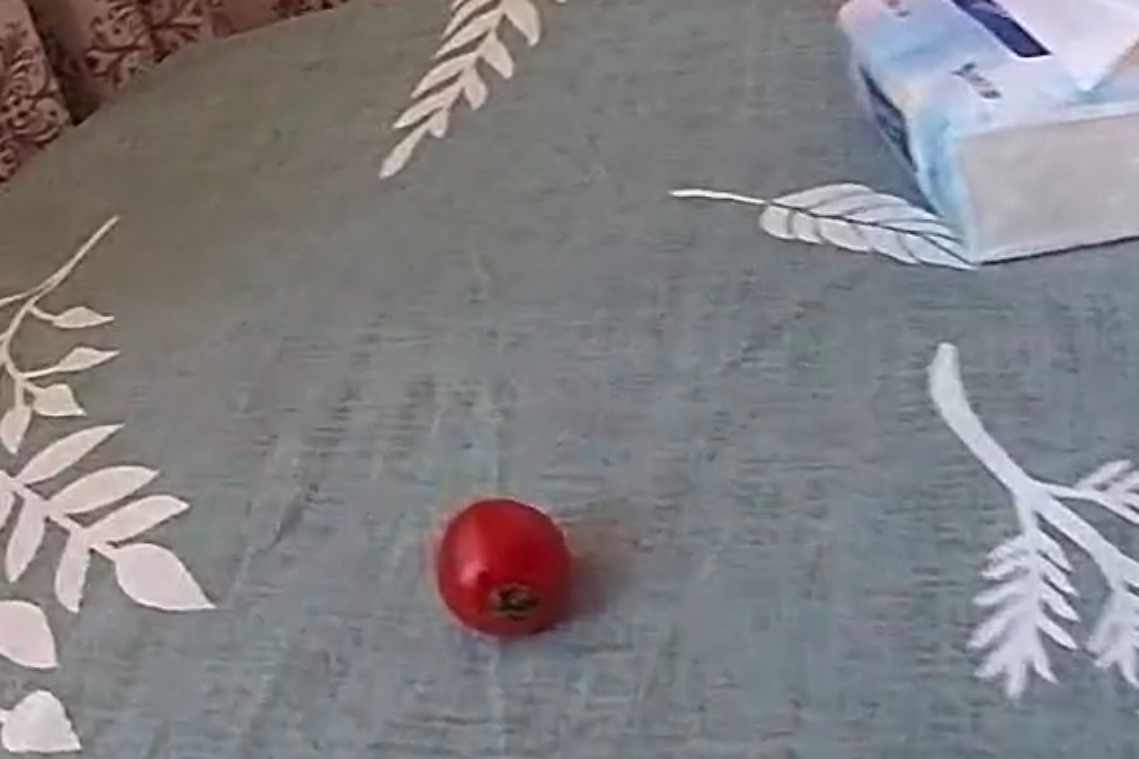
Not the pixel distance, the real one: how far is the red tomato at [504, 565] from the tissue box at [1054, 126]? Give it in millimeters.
190
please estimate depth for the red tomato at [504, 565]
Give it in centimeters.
23.9
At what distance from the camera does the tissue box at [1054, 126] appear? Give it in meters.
0.293
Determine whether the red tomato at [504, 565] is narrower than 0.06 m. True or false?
True.
